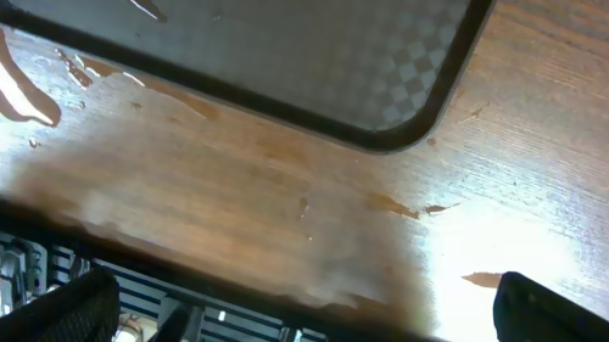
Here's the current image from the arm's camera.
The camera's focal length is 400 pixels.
**Question:** How much left-right adjustment before the fingers are lined up with the small puddle near [9, 87]?
A: 28.4 centimetres to the right
B: 28.4 centimetres to the left
**Answer:** B: 28.4 centimetres to the left

**Question:** Along the approach direction, how far is the small puddle near [9, 87] past the fingertips?
A: 57.9 centimetres
B: 28.8 centimetres
C: 40.9 centimetres
D: 20.4 centimetres
**Answer:** B: 28.8 centimetres

